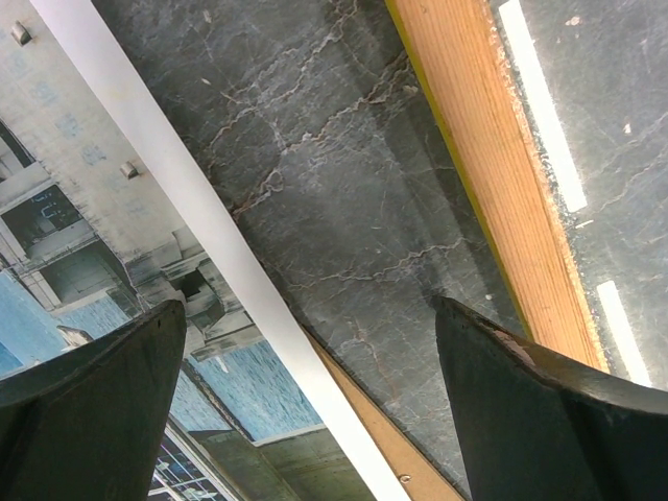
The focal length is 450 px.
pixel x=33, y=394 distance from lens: 71 mm
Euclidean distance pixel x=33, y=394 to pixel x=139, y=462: 45 mm
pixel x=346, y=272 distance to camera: 147 mm
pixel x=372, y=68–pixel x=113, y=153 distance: 76 mm
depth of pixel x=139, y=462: 106 mm
